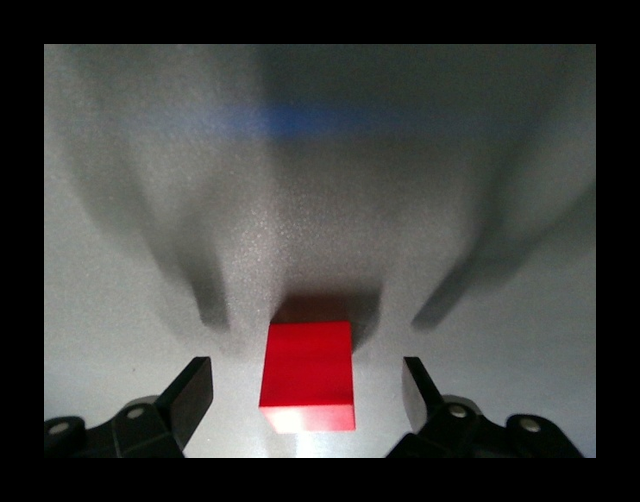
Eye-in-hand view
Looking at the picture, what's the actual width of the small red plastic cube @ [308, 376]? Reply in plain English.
Side to side, the width of the small red plastic cube @ [308, 376] is about 35 millimetres.
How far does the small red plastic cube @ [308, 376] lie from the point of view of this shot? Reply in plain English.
The distance from the camera to the small red plastic cube @ [308, 376] is 126 millimetres.
